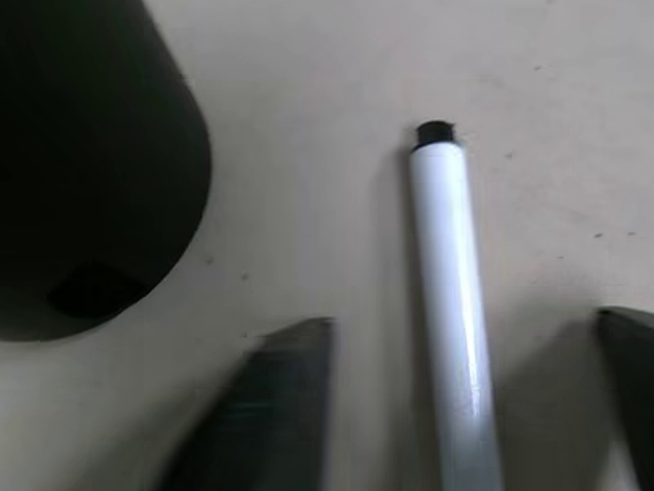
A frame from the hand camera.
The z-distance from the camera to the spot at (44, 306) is 9.9 cm.
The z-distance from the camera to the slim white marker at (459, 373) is 9.6 cm.
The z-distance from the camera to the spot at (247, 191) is 12.0 cm.
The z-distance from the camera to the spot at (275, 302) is 11.2 cm.
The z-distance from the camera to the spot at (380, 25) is 12.9 cm.
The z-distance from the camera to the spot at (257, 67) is 12.9 cm.
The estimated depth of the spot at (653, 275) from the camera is 10.4 cm.
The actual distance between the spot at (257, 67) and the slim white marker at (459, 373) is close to 7.3 cm.
